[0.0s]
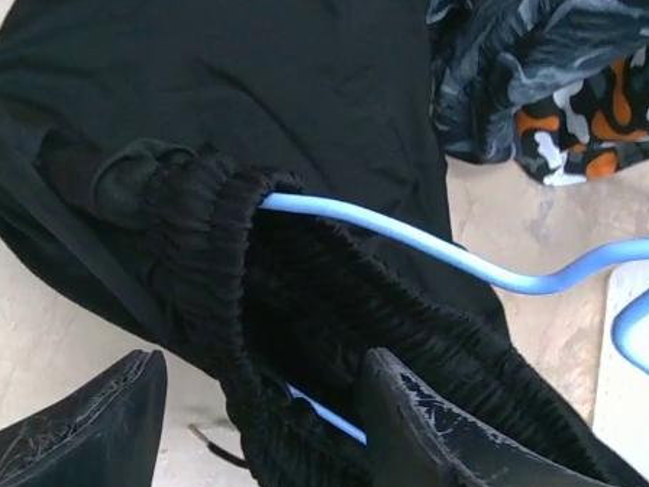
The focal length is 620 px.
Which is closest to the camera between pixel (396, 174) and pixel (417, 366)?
pixel (417, 366)
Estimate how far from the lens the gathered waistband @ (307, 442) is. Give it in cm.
16.9 cm
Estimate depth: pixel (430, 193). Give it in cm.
42.3 cm
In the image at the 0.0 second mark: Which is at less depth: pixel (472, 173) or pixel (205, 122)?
pixel (205, 122)
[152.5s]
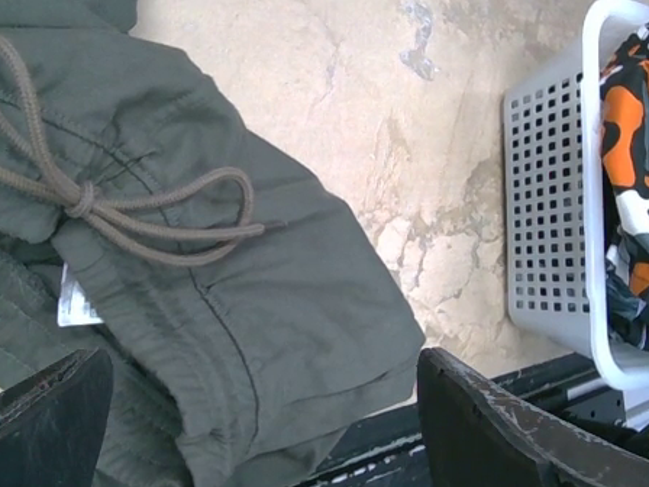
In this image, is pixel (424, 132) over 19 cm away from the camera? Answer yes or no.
yes
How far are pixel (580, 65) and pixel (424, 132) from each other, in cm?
11.2 cm
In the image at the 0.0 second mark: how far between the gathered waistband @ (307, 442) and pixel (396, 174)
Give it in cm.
26.0 cm
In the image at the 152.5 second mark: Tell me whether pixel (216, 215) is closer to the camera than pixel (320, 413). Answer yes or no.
yes
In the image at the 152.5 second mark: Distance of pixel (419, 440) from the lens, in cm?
44.6 cm
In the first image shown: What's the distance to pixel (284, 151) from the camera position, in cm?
37.5 cm
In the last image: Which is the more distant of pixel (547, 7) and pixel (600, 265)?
pixel (547, 7)
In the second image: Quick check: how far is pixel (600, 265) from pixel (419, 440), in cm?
17.2 cm
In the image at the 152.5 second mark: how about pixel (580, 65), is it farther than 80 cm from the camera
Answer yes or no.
no
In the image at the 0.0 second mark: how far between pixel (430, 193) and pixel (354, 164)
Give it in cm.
6.2 cm
